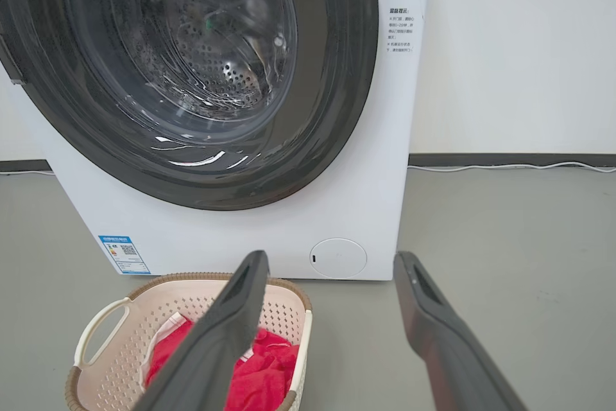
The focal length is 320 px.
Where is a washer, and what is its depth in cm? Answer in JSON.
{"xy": [213, 93], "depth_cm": 46.2}
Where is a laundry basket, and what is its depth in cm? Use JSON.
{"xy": [102, 393], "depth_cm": 42.0}
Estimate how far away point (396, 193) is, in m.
0.54
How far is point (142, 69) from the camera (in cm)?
46.0
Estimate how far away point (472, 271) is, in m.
0.65
